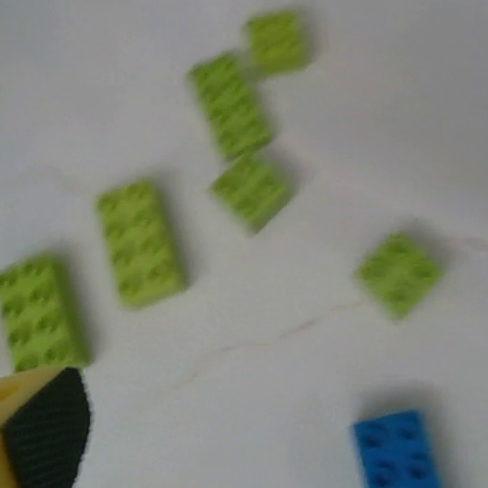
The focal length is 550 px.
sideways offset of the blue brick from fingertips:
0.040 m to the right
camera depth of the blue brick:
0.237 m
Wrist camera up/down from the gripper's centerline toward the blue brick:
Down
